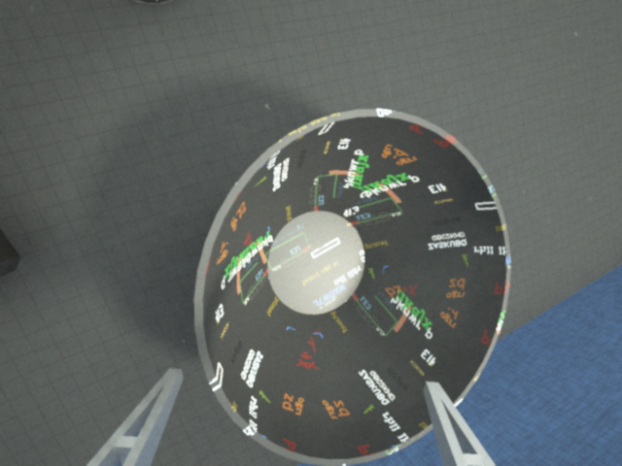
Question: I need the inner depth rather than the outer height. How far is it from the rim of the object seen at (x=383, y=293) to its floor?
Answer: 8 centimeters

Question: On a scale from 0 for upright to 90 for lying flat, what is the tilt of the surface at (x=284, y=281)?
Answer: 90°

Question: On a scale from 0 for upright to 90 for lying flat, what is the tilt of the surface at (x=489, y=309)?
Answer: 11°

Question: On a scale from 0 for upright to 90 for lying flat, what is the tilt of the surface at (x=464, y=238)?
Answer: 23°

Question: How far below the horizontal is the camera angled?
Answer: 68°

